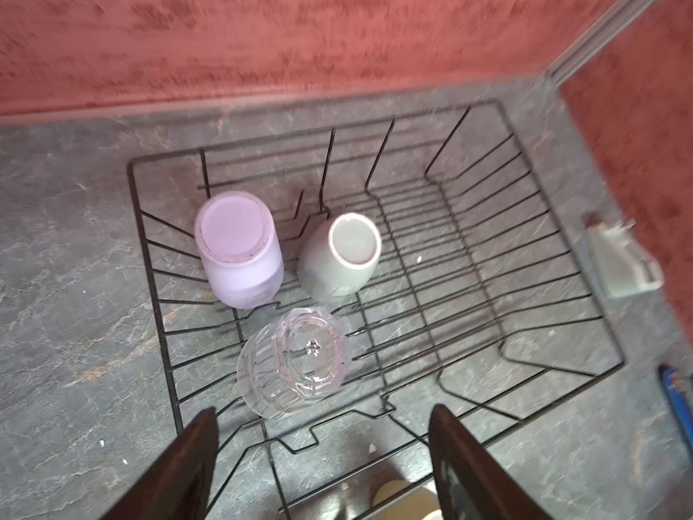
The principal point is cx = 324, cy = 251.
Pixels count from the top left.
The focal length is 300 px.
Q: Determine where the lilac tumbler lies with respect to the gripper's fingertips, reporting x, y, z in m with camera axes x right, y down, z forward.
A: (-0.069, -0.068, 0.135)
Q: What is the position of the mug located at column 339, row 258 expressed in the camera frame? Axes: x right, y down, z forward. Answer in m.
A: (0.015, 0.004, 0.270)
